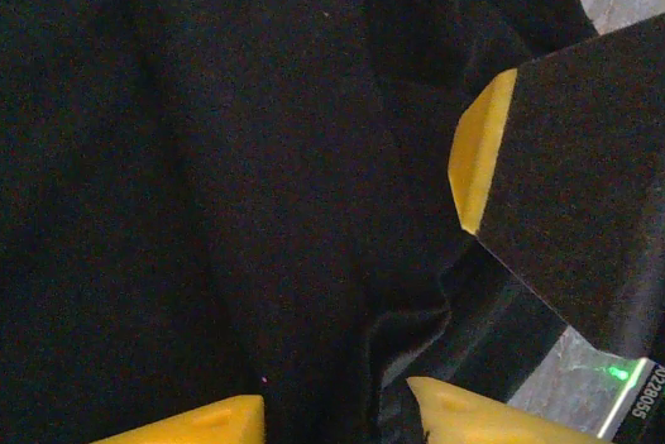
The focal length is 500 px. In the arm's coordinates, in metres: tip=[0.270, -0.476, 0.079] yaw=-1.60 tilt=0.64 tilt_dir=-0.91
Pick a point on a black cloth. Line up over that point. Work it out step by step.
Black cloth: pixel (194, 118)
Spot straight below the gripper: (252, 344)
Gap right in the picture ~ -0.012 m
Gap up in the picture ~ 0.059 m
Picture right, in the arm's axes = (cos(yaw), sin(yaw)) = (cos(-1.60), sin(-1.60)) = (-0.029, -1.000)
Picture up, in the arm's axes = (-sin(yaw), cos(yaw)) = (1.000, -0.029)
Move = gap right * picture right + gap up * picture up = -0.012 * (-0.029, -1.000) + 0.059 * (1.000, -0.029) = (0.059, 0.010) m
Goal = tip + move = (0.270, -0.476) + (0.059, 0.010) = (0.329, -0.466) m
Distance to move = sqrt(0.059**2 + 0.010**2) = 0.060 m
Lined up already (within 0.02 m)? 0.060 >= 0.02, so no
